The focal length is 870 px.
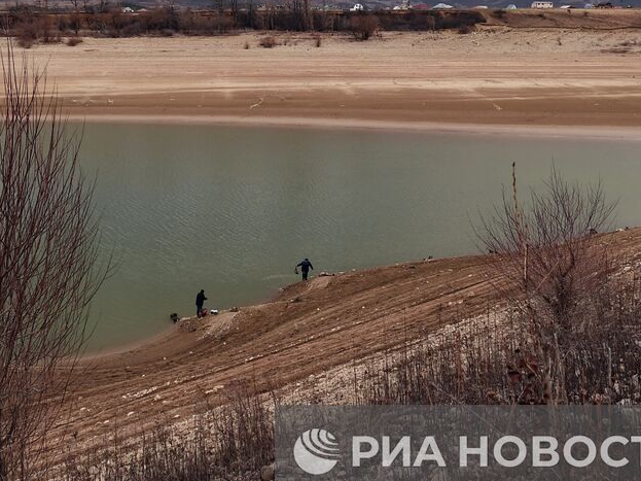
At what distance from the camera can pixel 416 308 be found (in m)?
15.2

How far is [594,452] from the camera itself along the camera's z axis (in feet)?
22.4

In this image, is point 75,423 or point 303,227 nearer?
point 75,423

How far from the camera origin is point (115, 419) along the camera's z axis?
37.5ft

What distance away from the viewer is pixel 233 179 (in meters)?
30.1

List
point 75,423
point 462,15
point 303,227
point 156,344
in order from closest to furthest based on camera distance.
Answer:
point 75,423 < point 156,344 < point 303,227 < point 462,15

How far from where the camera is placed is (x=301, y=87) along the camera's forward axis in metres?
47.6

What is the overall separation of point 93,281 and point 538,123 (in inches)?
1050

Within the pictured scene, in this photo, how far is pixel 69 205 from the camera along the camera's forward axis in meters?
9.11

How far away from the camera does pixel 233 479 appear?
7.85 meters

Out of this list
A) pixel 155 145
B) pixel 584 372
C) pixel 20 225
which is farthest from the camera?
pixel 155 145

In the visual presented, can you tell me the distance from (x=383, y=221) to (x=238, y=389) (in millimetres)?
14085

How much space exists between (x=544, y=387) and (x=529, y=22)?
68.3m

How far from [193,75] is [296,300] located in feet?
118

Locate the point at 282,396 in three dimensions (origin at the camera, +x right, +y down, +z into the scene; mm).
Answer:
(-474, 1857, 10749)

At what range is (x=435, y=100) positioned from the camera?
4453 centimetres

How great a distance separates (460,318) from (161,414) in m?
4.98

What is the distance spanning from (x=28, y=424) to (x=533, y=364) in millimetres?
4241

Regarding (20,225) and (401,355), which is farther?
(401,355)

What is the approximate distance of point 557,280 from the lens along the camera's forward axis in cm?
999

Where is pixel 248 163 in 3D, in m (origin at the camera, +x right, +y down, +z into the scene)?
(-2.76, -2.96, 32.89)

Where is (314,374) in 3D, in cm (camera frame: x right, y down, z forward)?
(-10, 175, 1180)

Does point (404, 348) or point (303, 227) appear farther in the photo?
point (303, 227)
